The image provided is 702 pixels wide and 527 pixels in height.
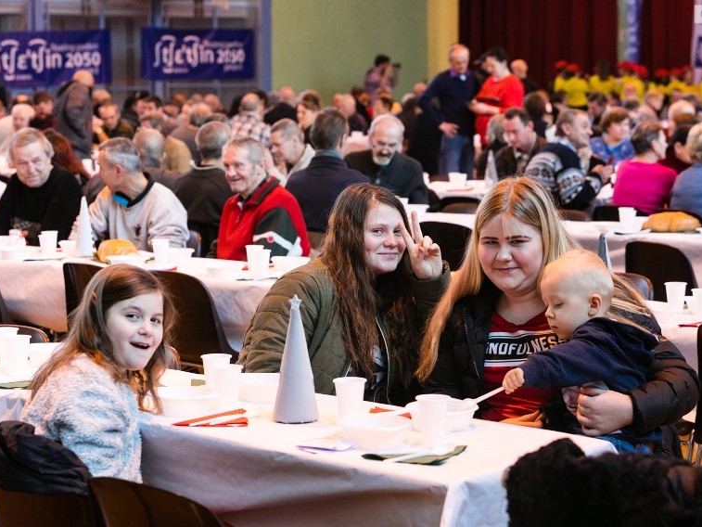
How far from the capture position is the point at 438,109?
12439 mm

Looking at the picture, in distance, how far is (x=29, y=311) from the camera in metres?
5.74

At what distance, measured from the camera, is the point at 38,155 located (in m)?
6.66

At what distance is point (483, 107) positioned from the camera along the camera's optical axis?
40.1 feet

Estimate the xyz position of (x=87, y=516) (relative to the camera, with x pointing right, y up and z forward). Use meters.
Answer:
(-0.55, -0.53, 2.51)

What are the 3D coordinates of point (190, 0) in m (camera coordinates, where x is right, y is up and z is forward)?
(-2.55, 4.17, 19.18)

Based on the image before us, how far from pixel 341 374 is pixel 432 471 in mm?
1030

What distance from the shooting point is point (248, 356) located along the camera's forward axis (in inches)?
129

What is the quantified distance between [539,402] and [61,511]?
1263mm

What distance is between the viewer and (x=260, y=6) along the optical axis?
1915 cm

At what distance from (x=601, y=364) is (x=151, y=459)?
3.48ft

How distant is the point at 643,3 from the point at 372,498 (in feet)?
68.1

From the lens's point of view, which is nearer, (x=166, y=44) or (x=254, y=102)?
(x=254, y=102)

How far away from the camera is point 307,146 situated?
8448mm

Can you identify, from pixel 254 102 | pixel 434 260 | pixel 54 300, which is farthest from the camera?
pixel 254 102

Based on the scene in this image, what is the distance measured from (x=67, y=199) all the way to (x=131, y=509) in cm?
470

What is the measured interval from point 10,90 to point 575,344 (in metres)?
16.3

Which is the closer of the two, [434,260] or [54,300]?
[434,260]

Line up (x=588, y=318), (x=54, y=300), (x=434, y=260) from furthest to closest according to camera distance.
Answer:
(x=54, y=300)
(x=434, y=260)
(x=588, y=318)

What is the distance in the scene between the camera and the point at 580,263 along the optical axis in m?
2.90

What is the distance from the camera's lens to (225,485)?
105 inches

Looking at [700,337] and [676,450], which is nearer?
[676,450]

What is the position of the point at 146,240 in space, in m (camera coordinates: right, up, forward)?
(-1.04, 0.12, 6.16)
